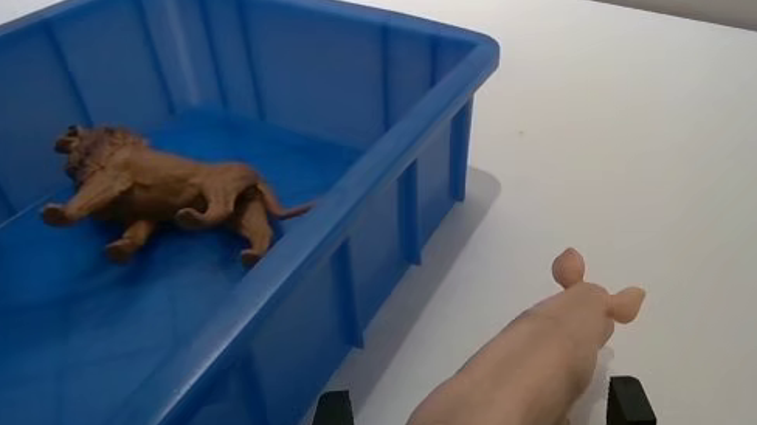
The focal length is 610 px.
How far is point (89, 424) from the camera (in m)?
0.192
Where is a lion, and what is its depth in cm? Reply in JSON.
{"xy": [163, 191], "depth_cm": 23.6}
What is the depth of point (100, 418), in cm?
19.4
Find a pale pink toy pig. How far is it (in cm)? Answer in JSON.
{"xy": [512, 402], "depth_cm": 14.7}
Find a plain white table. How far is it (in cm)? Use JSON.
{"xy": [746, 183], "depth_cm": 31.4}
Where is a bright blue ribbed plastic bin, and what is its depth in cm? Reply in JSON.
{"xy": [379, 231], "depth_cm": 20.9}
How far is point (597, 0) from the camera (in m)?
0.496
